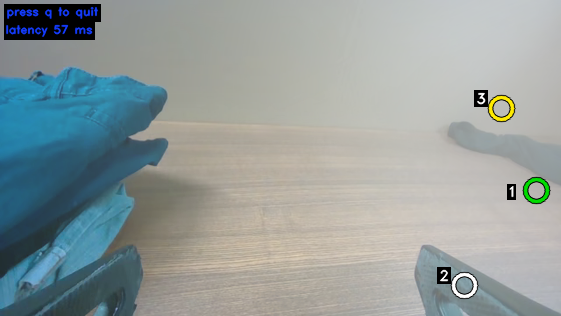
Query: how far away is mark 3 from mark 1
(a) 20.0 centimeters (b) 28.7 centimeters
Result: b
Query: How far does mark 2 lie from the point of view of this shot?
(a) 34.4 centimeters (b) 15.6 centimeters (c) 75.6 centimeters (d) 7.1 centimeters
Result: d
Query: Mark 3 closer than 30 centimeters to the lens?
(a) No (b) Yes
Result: a
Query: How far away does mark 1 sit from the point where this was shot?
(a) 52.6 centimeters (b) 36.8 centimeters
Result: a
